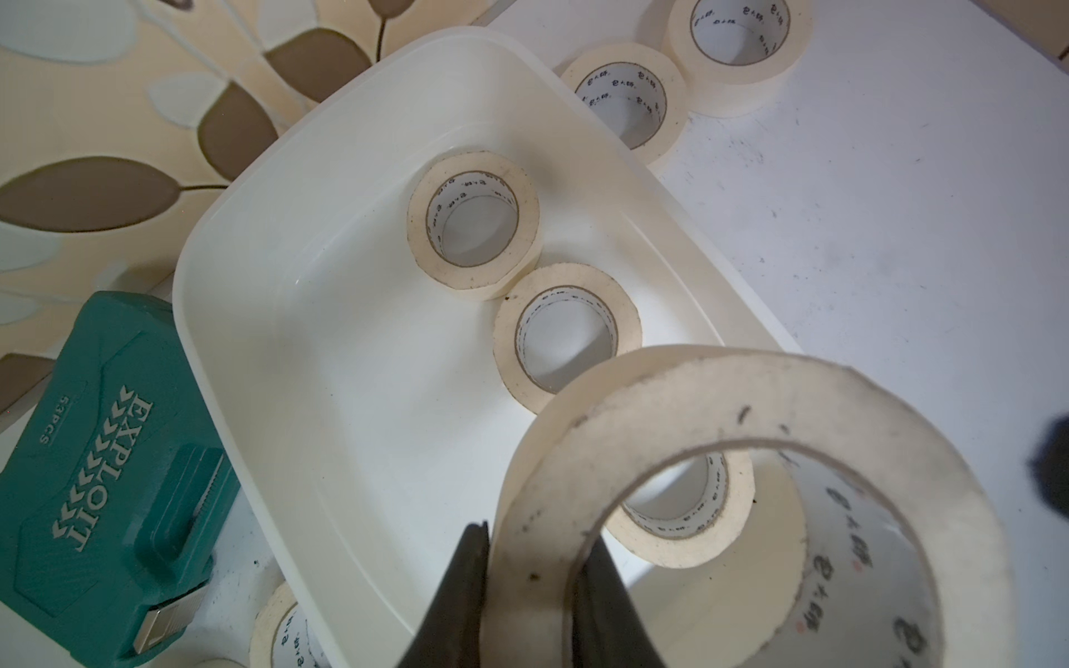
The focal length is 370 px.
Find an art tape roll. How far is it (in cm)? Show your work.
Pixel: (465, 177)
Edge pixels: (407, 231), (539, 222)
Size in the image = √((539 − 407)² + (231 − 222)²) = 132 px
Physical size ≈ 11.2 cm
Depth = focal length × physical size ÷ size in the image = 370 × 11.2 ÷ 132 = 31.4 cm
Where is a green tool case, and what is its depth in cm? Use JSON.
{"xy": [117, 479], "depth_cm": 29.8}
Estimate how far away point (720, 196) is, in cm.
32.5
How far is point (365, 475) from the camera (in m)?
0.33
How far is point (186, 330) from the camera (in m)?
0.27
